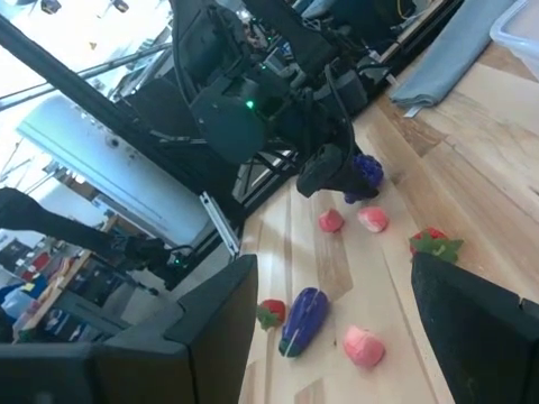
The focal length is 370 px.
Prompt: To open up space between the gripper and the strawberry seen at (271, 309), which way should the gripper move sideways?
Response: right

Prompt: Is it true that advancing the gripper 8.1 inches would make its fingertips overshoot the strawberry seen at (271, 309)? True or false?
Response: False

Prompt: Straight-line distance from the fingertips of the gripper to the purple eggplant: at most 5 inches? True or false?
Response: False

